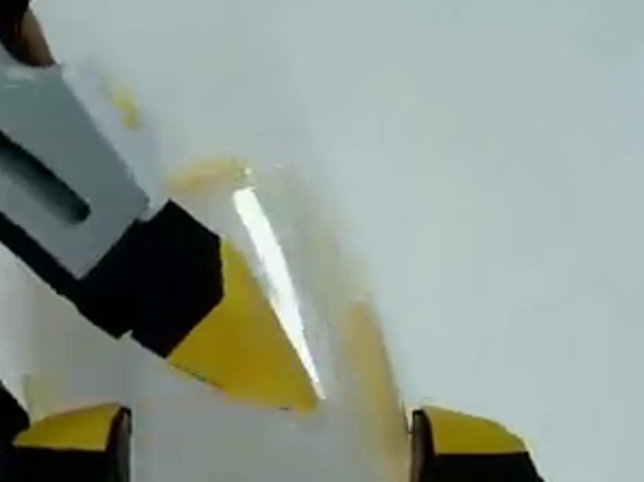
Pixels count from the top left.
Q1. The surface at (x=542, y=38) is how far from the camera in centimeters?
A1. 27.6 centimetres

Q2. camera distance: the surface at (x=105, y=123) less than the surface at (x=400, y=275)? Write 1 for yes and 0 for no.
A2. 1

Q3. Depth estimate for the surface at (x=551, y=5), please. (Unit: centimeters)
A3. 29.1 centimetres

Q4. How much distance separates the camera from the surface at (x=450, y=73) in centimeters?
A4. 26.3 centimetres

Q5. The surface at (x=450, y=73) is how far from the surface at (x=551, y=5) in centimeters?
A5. 12.9 centimetres

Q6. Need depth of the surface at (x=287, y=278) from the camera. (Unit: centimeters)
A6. 21.7 centimetres

